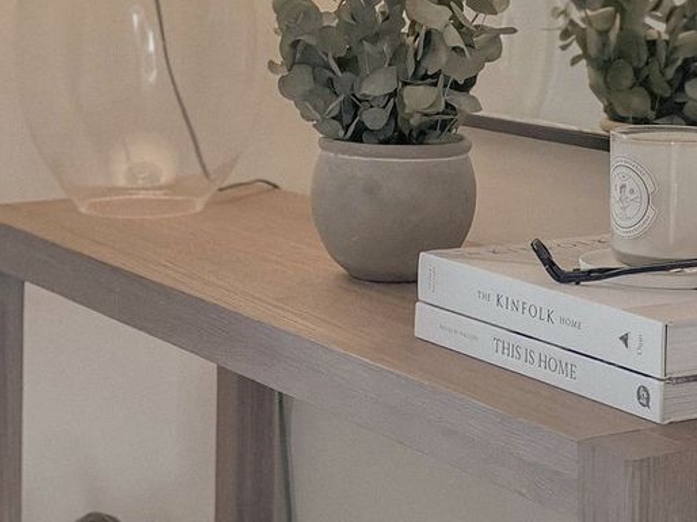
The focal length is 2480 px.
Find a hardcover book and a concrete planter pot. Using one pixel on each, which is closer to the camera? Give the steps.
Hardcover book: pixel (651, 389), depth ≈ 180.9 cm
Concrete planter pot: pixel (392, 204), depth ≈ 214.5 cm
Depths: 180.9 < 214.5
Answer: hardcover book
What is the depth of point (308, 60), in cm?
217.6
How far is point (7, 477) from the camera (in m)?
2.570
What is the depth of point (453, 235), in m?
2.183
